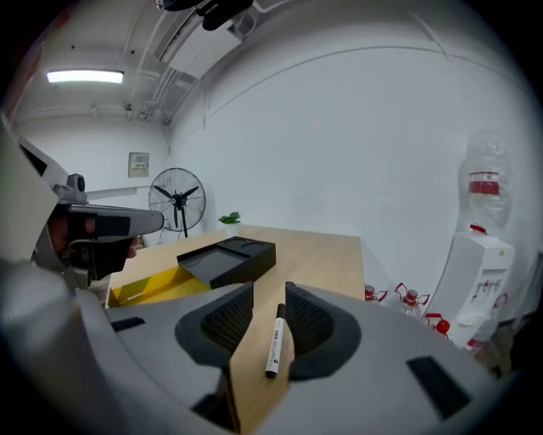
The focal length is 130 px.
Estimate the distance from the camera to the point at <237, 104>. Answer in a sentence. From the look of it, the point at <237, 104> is 101.4 centimeters from the camera.
Which one is more distant from the lens: the point at <235, 223> or the point at <267, 317>? Answer in a sentence. Given the point at <235, 223> and the point at <267, 317>, the farther one from the lens is the point at <235, 223>.
Judging by depth only, is the point at <183, 156> nearer to the viewer than the point at <360, 163>? Answer yes or no. No.
how much further is the point at <170, 122> than the point at <316, 150> from the cam
Answer in a sentence. With the point at <316, 150> set to zero depth, the point at <170, 122> sits at 130.1 centimeters.
Between the point at <170, 122> and the point at <267, 317>, what's the distance? Answer in a sentence. The vector from the point at <170, 122> to the point at <267, 317> has a length of 370.4 centimeters.
Based on this photo, what's the distance between the point at <316, 150> and the point at <183, 156>? Answer in a sentence. The direct distance between the point at <316, 150> and the point at <183, 156> works out to 210.6 centimeters.
